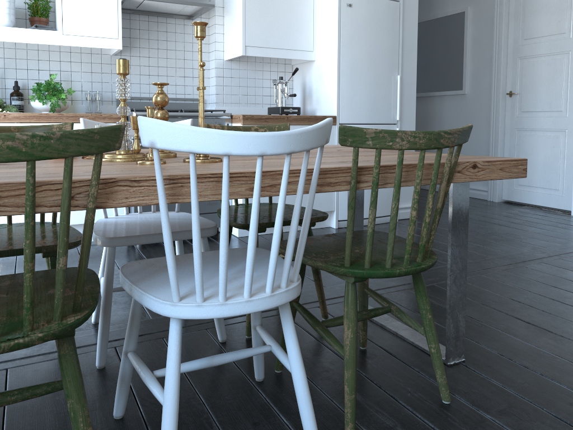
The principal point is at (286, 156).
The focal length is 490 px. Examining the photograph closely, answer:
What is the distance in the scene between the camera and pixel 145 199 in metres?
1.03

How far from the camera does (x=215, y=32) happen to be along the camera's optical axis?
402cm

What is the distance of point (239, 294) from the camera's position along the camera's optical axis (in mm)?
1120

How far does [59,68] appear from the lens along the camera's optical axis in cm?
363

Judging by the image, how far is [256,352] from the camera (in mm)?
1353

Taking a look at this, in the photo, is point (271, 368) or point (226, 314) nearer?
point (226, 314)

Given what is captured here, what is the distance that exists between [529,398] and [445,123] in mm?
4598

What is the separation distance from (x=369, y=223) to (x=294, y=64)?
10.5 ft

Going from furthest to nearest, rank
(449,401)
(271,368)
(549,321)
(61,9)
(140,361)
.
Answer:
1. (61,9)
2. (549,321)
3. (271,368)
4. (449,401)
5. (140,361)

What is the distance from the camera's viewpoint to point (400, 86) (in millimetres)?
4053

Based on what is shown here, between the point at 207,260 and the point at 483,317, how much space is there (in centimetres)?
135

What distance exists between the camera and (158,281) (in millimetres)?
1202

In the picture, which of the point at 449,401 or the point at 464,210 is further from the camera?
the point at 464,210

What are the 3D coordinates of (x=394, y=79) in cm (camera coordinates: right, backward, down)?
(88, -401, -63)

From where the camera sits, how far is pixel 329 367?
5.49ft

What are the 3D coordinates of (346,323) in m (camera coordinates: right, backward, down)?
(0.16, -1.34, 0.45)

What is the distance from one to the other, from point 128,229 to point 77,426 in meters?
0.85

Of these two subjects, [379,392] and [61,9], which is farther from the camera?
[61,9]

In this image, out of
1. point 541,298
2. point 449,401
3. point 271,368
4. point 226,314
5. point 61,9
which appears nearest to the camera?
point 226,314

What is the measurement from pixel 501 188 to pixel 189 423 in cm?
459

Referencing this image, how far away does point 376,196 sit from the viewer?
1.26 m

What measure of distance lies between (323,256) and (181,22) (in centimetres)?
310

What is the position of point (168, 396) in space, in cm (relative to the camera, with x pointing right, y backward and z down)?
(-26, -108, 52)
